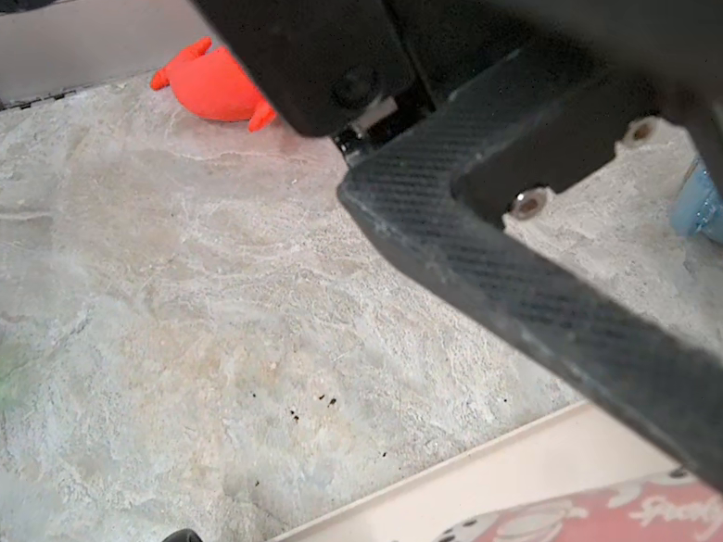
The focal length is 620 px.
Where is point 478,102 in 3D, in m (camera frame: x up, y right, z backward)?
(0.023, 0.017, -0.089)

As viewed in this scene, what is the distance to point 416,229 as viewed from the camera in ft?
0.265

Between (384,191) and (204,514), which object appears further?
(204,514)

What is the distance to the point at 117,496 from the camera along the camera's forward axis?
1.388 feet

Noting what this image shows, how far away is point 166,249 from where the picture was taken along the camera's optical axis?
0.513 meters

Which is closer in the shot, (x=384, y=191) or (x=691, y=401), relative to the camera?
(x=691, y=401)

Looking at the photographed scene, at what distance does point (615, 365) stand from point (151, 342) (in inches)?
17.65

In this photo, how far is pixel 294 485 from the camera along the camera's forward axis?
0.418 metres

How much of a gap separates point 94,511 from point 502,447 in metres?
0.261

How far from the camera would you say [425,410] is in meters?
0.437

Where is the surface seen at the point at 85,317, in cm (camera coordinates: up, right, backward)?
(-3.0, -19.8, -48.7)

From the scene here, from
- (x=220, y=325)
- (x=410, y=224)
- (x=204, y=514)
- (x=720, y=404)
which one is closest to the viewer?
(x=720, y=404)

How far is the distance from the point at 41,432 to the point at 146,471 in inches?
3.09

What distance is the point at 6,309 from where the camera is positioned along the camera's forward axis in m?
0.494

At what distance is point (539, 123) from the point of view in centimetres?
8.5

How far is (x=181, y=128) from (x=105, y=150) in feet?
0.212

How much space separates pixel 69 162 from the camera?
56.0 cm

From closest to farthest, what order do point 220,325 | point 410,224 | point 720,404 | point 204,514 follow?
point 720,404
point 410,224
point 204,514
point 220,325

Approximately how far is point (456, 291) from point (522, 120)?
0.026m

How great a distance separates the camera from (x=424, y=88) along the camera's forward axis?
0.094 meters

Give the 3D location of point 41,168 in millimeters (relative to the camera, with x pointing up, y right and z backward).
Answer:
(84, -267, -558)

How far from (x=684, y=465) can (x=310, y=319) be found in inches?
16.65
